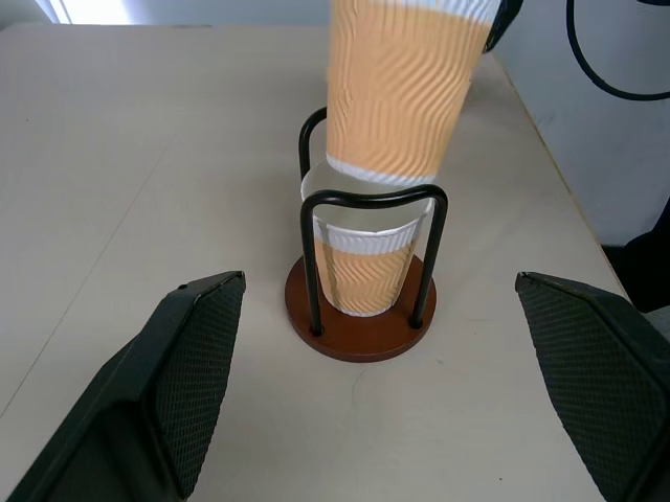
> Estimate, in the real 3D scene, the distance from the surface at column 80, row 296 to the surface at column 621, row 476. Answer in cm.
I'd say 32.5cm.
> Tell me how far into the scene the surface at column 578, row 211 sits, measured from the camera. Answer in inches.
Roughly 13.7in from the viewpoint.
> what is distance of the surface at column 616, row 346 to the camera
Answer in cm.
It's 6.9cm away.
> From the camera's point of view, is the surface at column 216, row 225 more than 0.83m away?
no
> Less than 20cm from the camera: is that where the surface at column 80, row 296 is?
no
